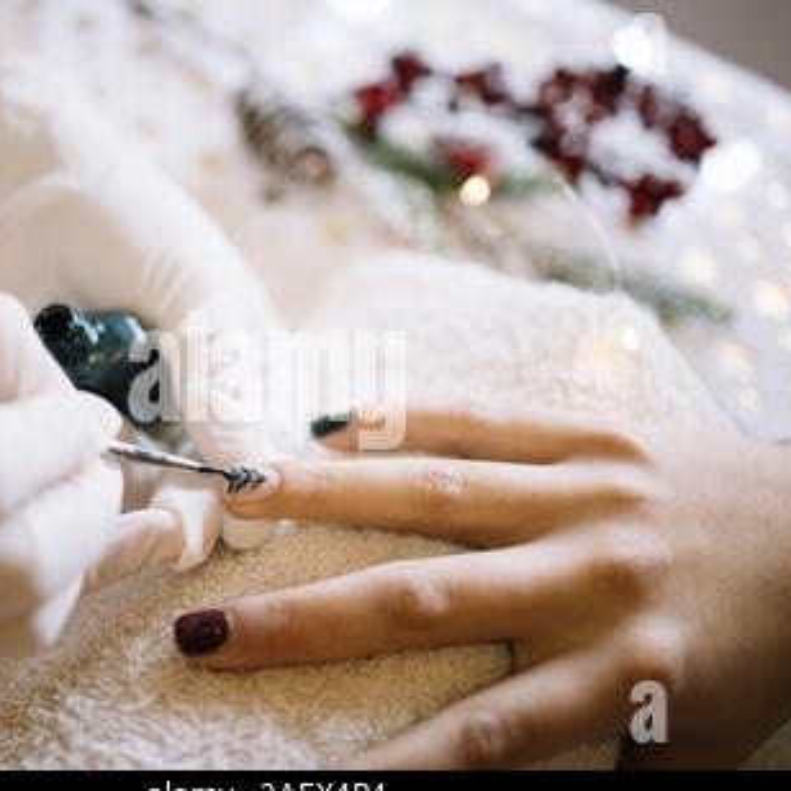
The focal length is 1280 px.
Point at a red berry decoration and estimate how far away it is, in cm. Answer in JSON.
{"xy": [550, 121], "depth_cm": 45.7}
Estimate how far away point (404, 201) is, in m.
0.44
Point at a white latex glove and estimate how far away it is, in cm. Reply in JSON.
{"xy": [88, 252], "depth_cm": 35.1}
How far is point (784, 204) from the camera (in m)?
0.46
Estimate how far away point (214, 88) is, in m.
0.47
